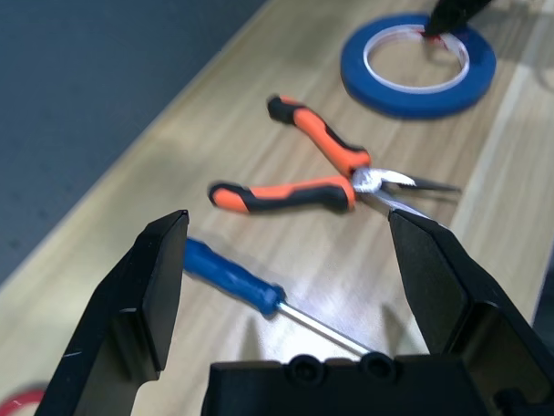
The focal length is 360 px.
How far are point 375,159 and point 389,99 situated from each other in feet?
0.158

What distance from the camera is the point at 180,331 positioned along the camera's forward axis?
21.2 centimetres

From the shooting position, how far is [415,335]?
18.9 cm

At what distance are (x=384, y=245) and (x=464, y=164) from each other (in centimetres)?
8.2

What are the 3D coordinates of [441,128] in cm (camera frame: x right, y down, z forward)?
(11.8, -5.7, 25.6)

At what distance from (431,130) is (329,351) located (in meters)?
0.170

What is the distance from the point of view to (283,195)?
23.0cm

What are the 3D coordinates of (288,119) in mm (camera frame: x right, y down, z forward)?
(8, -67, 271)

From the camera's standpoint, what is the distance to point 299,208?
239 millimetres

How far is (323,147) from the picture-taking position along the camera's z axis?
0.824 ft

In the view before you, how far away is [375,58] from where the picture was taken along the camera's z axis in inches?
12.04

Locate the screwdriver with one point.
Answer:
(230, 278)

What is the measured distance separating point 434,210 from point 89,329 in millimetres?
205

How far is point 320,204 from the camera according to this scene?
23.6 centimetres

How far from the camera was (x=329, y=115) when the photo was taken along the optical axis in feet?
0.903
